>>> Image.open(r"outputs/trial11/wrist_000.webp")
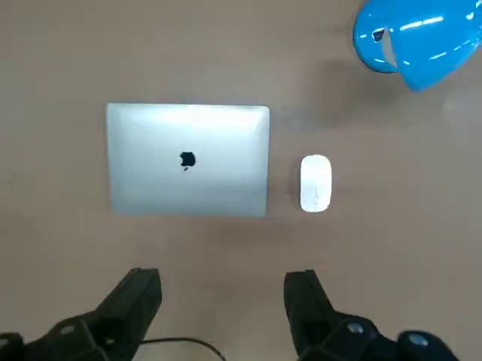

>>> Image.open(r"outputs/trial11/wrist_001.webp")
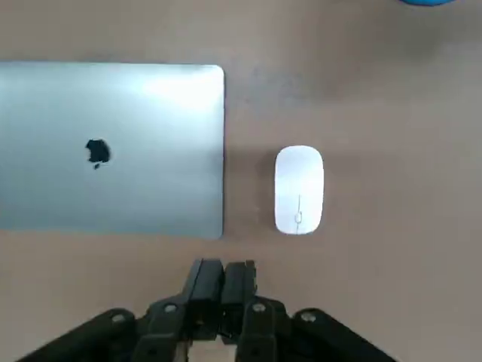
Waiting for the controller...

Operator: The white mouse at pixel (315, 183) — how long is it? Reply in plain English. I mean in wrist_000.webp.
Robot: 11.3 cm end to end.
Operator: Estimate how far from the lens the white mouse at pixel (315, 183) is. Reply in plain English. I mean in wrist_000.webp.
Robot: Roughly 55.8 cm from the viewpoint.
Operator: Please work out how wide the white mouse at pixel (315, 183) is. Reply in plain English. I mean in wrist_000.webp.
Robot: About 6.1 cm across.
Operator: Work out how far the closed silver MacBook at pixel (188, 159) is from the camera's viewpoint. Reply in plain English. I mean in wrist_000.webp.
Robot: It's 55.8 cm away.
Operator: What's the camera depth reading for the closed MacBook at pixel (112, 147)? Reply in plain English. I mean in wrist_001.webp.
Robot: That's 35.7 cm.
